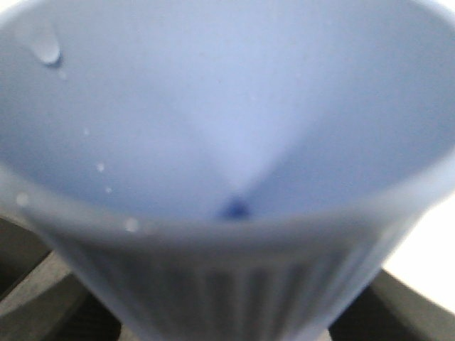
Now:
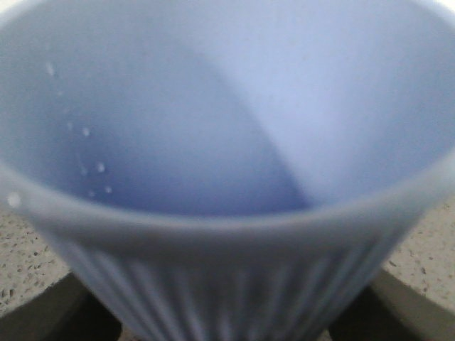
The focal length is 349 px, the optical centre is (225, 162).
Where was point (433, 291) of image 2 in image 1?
out of view
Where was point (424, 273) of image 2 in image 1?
out of view
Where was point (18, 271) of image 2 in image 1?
out of view
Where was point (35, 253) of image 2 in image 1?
out of view
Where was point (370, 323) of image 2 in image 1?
on the gripper
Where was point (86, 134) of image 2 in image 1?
moved
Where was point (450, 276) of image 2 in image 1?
out of view
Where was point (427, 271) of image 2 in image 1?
out of view
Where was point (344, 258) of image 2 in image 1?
on the gripper
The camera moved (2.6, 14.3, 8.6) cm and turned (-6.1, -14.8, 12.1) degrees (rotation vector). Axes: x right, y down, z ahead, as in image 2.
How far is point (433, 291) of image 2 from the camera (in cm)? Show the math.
Same point in image 1: out of view, so can't triangulate
Depth by eye ~ 15.2 cm
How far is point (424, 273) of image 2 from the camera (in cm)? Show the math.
Same point in image 1: out of view, so can't triangulate
Depth by eye ~ 16.0 cm
